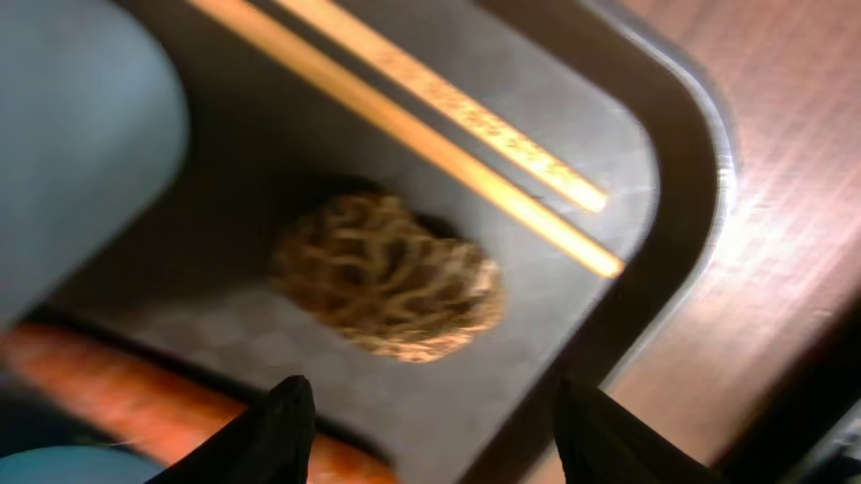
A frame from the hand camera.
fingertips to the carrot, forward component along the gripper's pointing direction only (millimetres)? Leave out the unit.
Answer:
19
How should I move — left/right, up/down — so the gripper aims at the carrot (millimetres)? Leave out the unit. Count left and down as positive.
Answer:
(80, 25)
